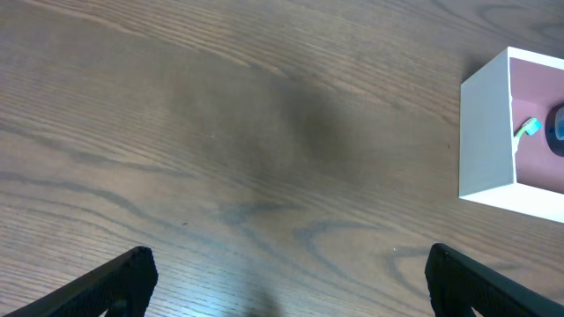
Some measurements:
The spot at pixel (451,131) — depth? From the viewpoint of this photo, the spot at pixel (451,131) is 428 millimeters away.
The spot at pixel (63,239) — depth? From the viewpoint of this photo, the spot at pixel (63,239) is 326 millimeters away.
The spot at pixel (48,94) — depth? From the viewpoint of this photo, the spot at pixel (48,94) is 374 millimeters away.
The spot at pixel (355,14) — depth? From the viewpoint of this photo, the spot at pixel (355,14) is 474 millimeters away.
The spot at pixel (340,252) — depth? From the viewpoint of this photo, the spot at pixel (340,252) is 359 millimeters away.
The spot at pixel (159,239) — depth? From the viewpoint of this photo, the spot at pixel (159,239) is 339 millimeters away.
